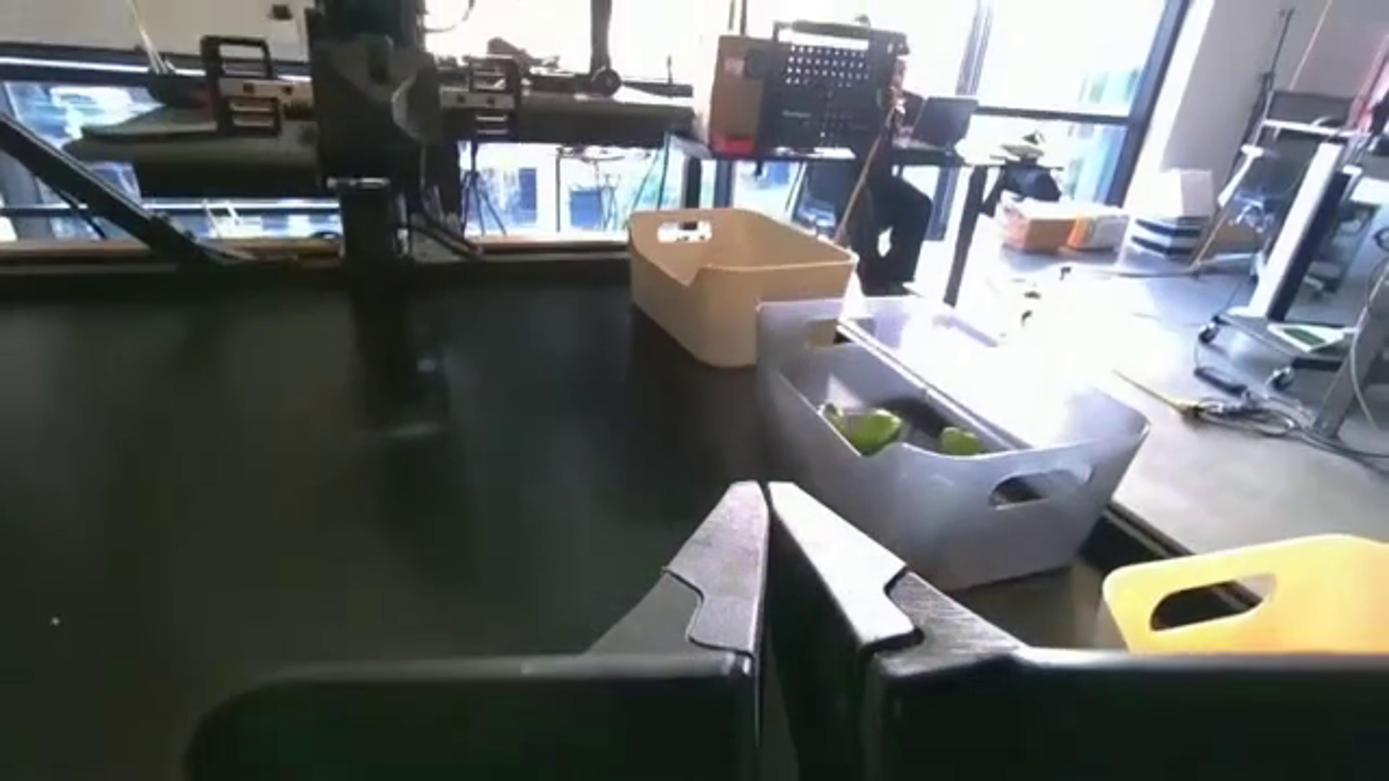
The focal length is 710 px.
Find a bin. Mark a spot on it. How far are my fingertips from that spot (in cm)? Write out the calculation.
Where the fingertips would meet: pixel (774, 513), depth ≈ 10.9 cm
Bin: pixel (986, 517), depth ≈ 31.5 cm
Forward = object depth − fingertip depth = 31.5 − 10.9 = 20.6 cm
Right of the fingertips ≈ 11.5 cm
Down from the fingertips ≈ 3.7 cm
Distance = √(forward² + right² + down²) = √(20.6² + 11.5² + 3.7²) = 23.9 cm
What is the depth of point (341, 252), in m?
0.667
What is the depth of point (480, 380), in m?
0.496
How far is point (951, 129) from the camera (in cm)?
301.2
